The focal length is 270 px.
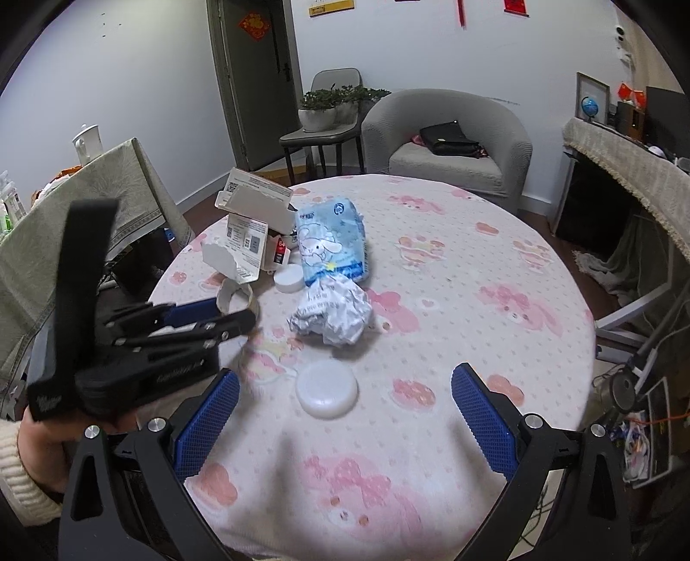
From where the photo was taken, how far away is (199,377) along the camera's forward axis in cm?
12.0

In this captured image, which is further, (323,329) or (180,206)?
(180,206)

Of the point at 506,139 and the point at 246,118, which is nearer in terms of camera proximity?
the point at 506,139

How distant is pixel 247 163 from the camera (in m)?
2.238

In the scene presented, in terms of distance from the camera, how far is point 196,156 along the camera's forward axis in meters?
1.748

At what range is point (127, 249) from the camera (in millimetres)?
999

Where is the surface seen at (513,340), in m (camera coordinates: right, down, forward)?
(0.131, 0.038, 0.172)

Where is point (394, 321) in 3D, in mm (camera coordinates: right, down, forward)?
(38, 23, 200)

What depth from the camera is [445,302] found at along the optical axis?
0.208m

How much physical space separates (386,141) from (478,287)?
0.950m

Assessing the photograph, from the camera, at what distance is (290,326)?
0.618ft

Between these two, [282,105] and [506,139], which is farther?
[282,105]

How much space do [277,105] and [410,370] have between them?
2940 millimetres

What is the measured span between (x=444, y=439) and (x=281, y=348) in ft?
0.429

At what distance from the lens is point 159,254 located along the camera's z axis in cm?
118.0

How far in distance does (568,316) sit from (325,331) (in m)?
0.216

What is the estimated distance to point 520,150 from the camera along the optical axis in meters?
0.712
